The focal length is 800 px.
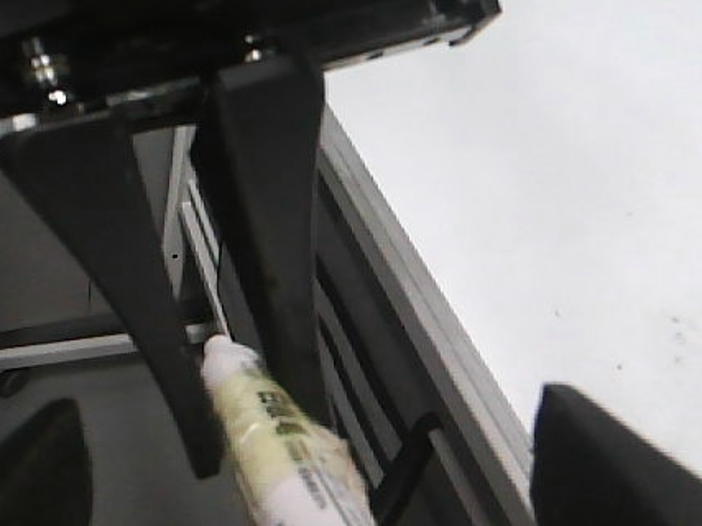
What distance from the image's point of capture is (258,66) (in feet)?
0.469

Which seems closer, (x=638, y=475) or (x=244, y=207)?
(x=638, y=475)

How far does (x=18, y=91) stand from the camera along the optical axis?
5.49 inches

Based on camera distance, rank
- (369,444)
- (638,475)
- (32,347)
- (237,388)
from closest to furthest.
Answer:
(638,475) < (237,388) < (369,444) < (32,347)

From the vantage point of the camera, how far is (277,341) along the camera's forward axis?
0.146 m

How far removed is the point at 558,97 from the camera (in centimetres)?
46.3

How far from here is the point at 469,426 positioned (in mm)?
415

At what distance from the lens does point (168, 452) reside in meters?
1.291

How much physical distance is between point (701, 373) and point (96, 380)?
3.789 feet

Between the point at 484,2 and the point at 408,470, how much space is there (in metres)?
0.447

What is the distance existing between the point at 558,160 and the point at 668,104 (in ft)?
0.200

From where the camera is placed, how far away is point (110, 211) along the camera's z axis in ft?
0.449

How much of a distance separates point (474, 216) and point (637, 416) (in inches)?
5.55

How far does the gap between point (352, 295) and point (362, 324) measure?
0.081ft

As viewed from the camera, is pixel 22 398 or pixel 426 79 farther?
pixel 22 398

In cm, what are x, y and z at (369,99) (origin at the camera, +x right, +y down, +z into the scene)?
(1.2, -10.9, 53.5)

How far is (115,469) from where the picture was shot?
4.103 feet

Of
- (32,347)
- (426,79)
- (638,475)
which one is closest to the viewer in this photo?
(638,475)

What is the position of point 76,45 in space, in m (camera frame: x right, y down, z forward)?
(-0.048, -0.038, 0.137)

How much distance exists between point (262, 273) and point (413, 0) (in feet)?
0.226

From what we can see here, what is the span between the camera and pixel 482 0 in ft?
0.572

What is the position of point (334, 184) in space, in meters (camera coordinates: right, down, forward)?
(-0.011, -0.052, 0.529)

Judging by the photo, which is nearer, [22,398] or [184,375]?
[184,375]
